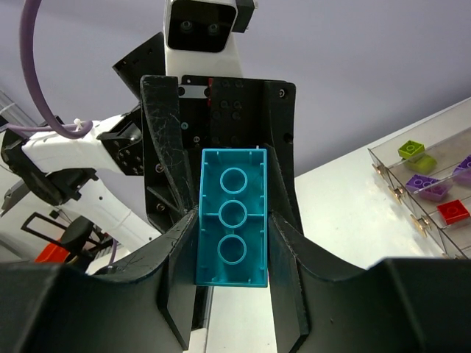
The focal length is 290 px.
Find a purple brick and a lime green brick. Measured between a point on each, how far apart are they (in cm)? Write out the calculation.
Purple brick: pixel (436, 194), depth: about 45.4 cm
Lime green brick: pixel (411, 148), depth: about 55.1 cm
Offset in the image plane: about 8.3 cm
Depth offset = 55.1 - 45.4 = 9.7 cm
Total distance = sqrt(offset in the image plane^2 + depth offset^2) = sqrt(8.3^2 + 9.7^2) = 12.8 cm
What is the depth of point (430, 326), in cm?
2.9
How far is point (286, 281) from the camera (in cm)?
8.7
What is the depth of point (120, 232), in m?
0.528
